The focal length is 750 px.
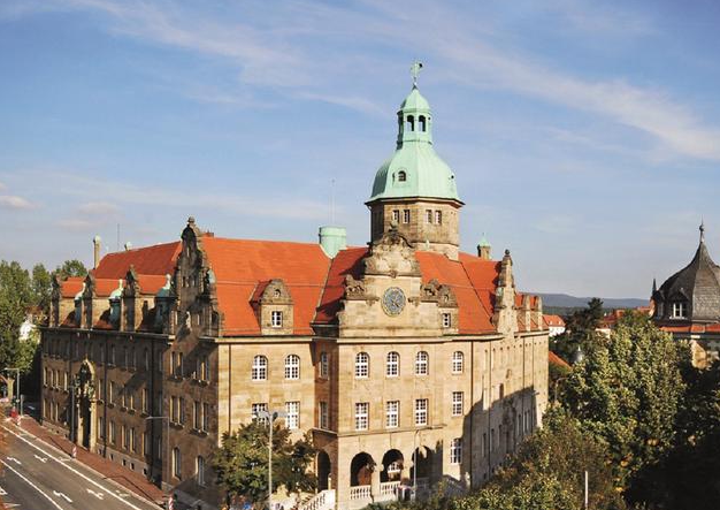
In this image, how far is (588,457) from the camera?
37.6 meters

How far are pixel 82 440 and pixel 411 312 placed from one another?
38.7m

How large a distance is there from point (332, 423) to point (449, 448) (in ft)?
32.2

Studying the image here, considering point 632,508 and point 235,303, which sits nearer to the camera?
point 632,508

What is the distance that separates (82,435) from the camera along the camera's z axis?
233 feet

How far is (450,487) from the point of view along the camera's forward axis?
51204 millimetres

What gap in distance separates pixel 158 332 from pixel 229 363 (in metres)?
11.6

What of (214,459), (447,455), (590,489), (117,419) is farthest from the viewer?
(117,419)

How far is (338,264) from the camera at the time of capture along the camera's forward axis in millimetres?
56960

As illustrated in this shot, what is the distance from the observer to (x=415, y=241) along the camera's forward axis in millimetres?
67253

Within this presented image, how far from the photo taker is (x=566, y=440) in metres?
38.4

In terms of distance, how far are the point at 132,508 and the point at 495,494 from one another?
109 feet

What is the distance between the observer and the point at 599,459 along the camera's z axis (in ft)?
127

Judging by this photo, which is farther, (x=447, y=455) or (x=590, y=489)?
(x=447, y=455)

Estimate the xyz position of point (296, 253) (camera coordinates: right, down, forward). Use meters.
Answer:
(-4.89, -0.07, 57.46)

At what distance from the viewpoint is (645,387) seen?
44.9 m

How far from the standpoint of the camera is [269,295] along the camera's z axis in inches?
1978

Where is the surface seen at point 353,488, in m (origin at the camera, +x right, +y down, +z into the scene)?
(-0.40, 14.95, 47.62)

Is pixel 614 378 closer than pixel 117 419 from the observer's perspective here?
Yes

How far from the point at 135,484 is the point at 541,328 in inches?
1624

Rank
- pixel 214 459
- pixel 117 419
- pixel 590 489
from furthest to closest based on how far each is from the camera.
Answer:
pixel 117 419
pixel 214 459
pixel 590 489

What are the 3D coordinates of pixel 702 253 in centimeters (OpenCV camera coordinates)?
(3118, -8, 6913)

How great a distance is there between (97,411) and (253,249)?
25307mm
